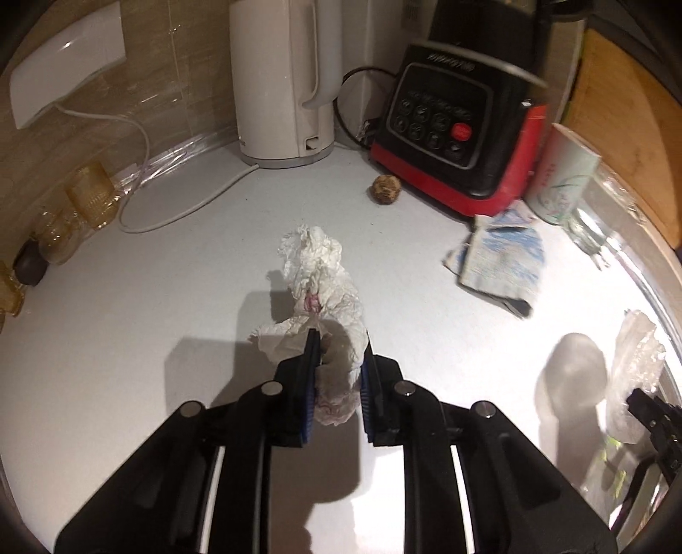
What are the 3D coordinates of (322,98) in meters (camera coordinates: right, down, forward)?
(-0.015, -0.193, 0.236)

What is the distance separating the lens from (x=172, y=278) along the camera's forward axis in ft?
0.74

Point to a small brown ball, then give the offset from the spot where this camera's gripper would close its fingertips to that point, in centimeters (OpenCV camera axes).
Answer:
(386, 188), offset (5.5, -13.2, 14.3)

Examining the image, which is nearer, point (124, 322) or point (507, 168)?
point (124, 322)

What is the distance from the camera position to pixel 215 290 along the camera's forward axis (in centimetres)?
21.8

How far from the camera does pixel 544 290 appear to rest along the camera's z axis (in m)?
0.22

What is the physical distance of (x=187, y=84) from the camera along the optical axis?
11.25 inches

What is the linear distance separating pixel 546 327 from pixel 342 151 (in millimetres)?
360

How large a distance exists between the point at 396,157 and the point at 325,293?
0.24 metres

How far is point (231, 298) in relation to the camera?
0.21 metres

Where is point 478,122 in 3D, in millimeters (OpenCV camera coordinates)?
(142, -155, 201)

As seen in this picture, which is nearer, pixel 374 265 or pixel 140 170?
pixel 374 265

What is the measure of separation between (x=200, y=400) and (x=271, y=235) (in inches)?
6.64

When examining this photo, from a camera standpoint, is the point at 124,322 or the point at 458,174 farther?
the point at 458,174

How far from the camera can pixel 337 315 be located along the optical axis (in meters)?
0.12

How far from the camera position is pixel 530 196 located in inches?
11.81

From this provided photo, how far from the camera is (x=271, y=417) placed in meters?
0.07

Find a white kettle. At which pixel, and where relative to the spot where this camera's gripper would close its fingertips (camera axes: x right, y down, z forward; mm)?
(281, 81), offset (-65, -265, 112)

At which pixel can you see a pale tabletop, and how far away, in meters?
(127, 362), 0.169 meters

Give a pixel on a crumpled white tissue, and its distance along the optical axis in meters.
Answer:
(319,273), 0.149 meters

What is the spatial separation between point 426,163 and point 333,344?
9.53 inches
